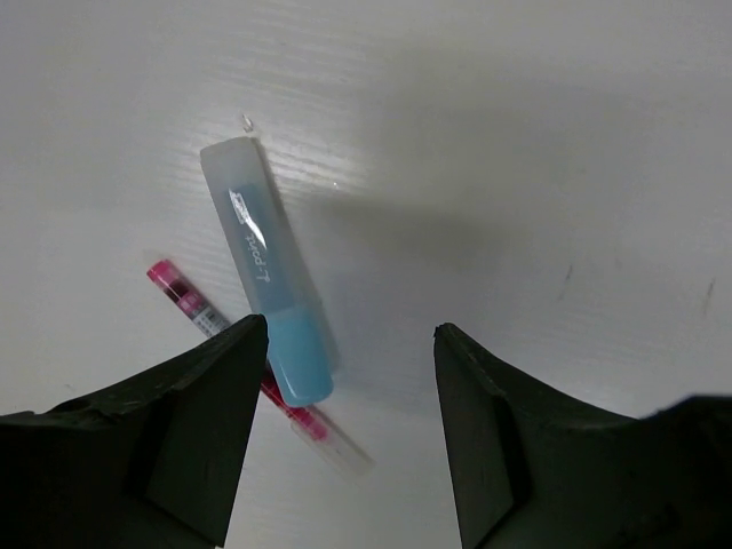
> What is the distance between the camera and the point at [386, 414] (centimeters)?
21.8
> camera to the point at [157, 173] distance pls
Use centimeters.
19.3
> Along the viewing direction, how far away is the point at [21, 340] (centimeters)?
21.5
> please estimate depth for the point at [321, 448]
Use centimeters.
22.4
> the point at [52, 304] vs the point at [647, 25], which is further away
point at [52, 304]
